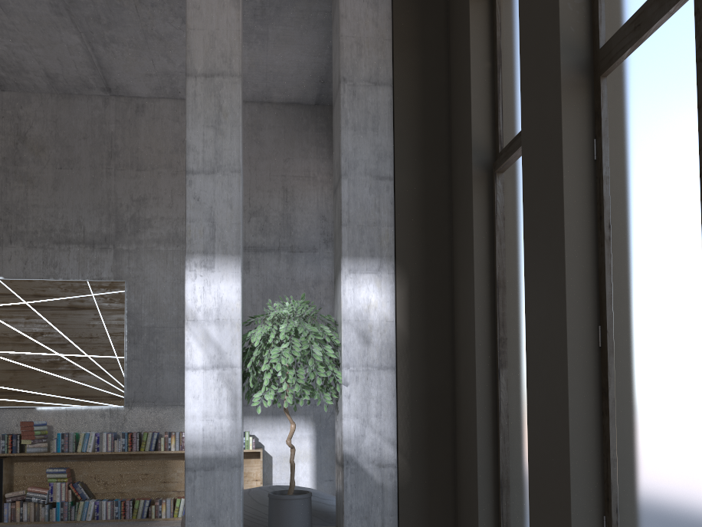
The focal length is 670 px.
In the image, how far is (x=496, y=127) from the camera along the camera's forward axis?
16.0 feet

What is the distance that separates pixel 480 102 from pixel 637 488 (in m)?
2.94

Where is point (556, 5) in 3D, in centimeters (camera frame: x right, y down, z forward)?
(101, -126, 360)

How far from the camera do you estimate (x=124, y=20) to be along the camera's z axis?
703 cm

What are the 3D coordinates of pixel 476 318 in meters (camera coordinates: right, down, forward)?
(0.86, 0.38, 4.61)

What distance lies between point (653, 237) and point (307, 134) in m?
6.38

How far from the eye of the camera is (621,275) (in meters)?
3.18

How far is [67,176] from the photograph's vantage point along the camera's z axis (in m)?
8.34

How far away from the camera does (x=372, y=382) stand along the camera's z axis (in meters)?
4.94

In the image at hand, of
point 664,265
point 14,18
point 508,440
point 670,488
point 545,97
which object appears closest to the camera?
point 670,488

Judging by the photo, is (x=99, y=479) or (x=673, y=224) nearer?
(x=673, y=224)

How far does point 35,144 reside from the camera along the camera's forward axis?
8363mm

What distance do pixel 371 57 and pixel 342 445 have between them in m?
2.94

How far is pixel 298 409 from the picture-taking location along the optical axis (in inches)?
321

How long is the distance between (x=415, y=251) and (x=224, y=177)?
60.1 inches

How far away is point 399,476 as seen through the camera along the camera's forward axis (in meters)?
4.82

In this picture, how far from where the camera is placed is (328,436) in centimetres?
813

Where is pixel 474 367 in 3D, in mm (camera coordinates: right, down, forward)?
(845, 713, 4579)

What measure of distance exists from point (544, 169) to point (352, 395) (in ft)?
7.12

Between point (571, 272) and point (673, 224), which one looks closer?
point (673, 224)

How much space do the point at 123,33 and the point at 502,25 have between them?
4136 millimetres

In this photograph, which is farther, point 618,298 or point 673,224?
point 618,298

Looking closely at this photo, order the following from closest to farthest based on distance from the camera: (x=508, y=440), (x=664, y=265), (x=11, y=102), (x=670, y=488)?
1. (x=670, y=488)
2. (x=664, y=265)
3. (x=508, y=440)
4. (x=11, y=102)
